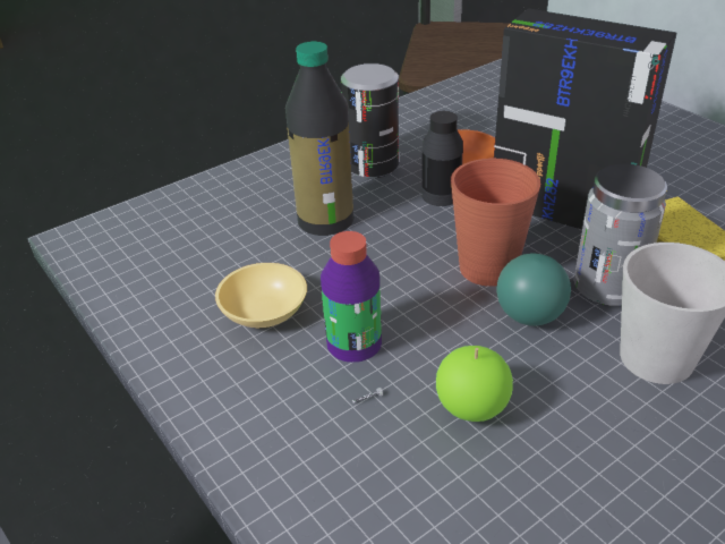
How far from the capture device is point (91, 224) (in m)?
0.872

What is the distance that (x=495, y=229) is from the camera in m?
0.706

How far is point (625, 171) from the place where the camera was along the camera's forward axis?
0.686m

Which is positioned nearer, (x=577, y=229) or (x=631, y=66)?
(x=631, y=66)

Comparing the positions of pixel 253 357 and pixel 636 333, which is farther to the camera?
pixel 253 357

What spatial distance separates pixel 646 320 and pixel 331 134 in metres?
0.350

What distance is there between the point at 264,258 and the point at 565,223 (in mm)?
331

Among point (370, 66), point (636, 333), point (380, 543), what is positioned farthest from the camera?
point (370, 66)

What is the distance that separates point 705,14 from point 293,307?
707mm

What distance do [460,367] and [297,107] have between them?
317 mm

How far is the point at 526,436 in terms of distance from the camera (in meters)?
0.612

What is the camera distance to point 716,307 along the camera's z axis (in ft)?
1.914

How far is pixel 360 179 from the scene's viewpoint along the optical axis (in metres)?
0.927

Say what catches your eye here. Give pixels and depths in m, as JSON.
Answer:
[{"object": "bottle", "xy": [320, 145], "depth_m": 0.768}, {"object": "can", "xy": [373, 119], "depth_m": 0.874}]

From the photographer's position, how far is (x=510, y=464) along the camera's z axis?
59.2 cm

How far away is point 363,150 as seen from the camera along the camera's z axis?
900 mm

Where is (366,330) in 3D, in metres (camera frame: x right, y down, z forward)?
(0.003, 0.051, 0.664)

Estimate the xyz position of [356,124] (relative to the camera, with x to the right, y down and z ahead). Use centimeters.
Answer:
(-0.7, -17.2, 88.2)
